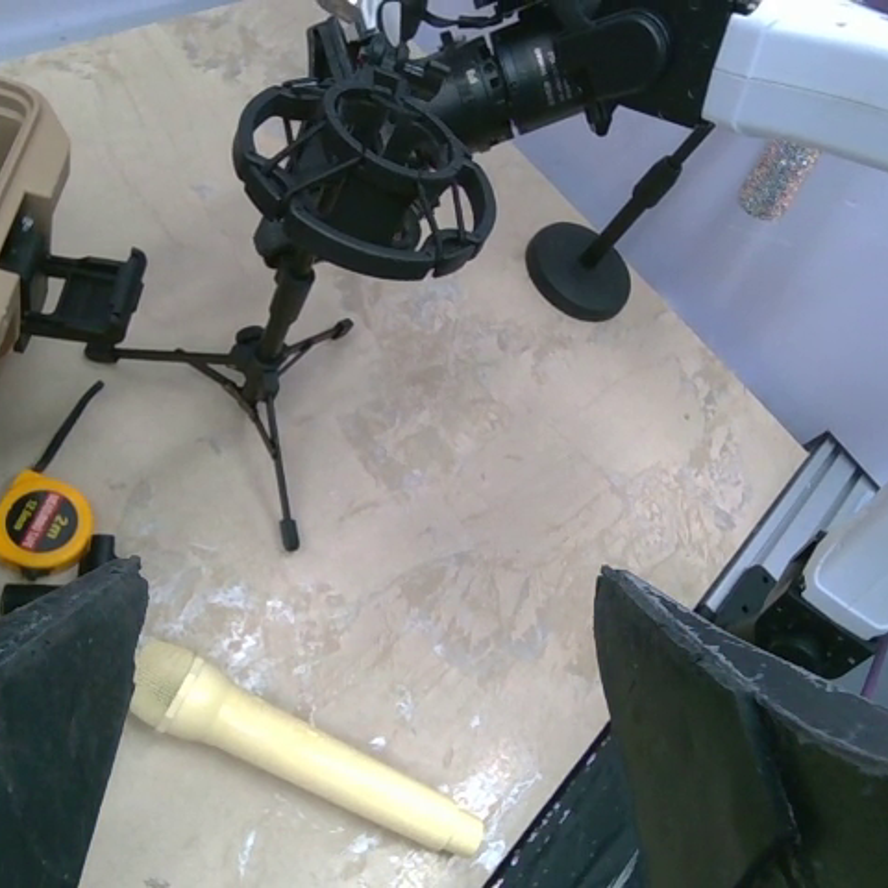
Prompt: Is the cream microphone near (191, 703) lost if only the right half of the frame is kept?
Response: yes

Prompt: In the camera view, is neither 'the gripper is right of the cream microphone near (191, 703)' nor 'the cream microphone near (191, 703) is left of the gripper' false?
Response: yes

